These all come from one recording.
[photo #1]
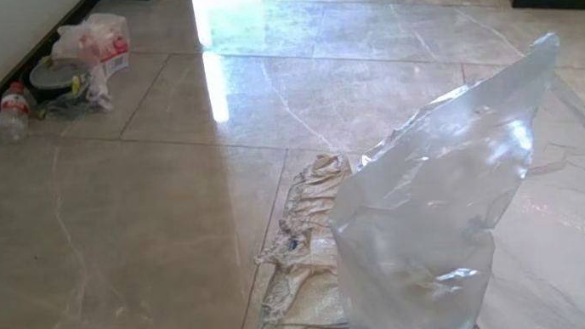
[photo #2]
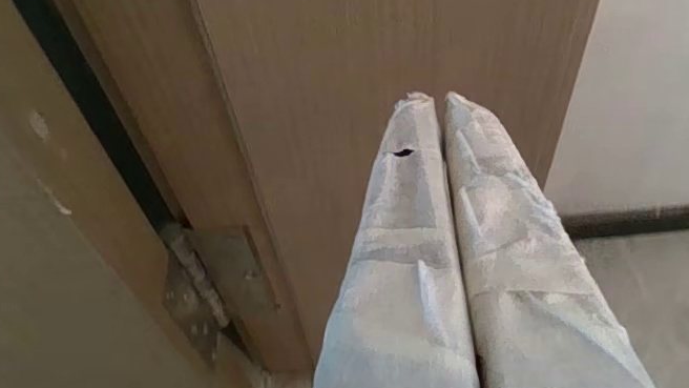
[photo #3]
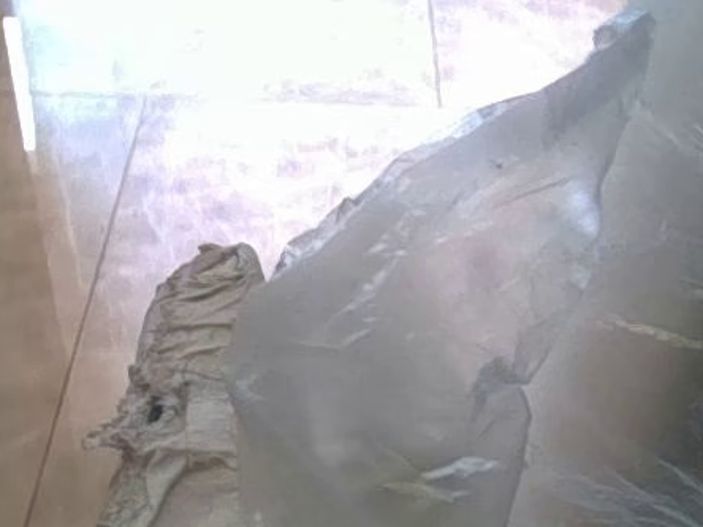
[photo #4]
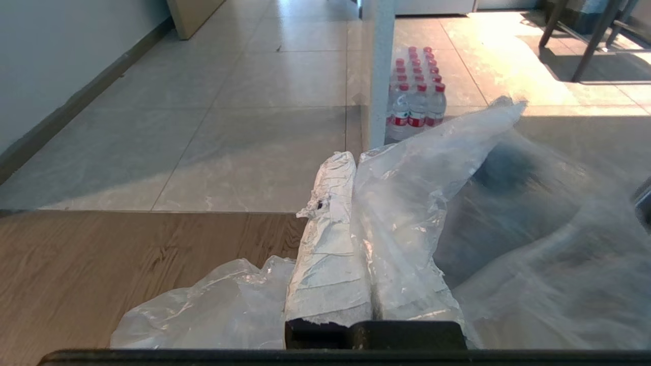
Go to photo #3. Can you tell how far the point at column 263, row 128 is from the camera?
4.6 feet

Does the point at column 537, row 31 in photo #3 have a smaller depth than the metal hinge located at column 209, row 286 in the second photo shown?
No

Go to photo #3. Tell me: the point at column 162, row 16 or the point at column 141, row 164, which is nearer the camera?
The point at column 141, row 164

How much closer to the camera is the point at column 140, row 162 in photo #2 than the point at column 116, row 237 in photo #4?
1.8 feet

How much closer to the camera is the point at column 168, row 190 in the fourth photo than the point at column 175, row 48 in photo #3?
1.5 feet

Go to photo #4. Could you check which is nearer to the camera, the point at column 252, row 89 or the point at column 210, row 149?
The point at column 210, row 149

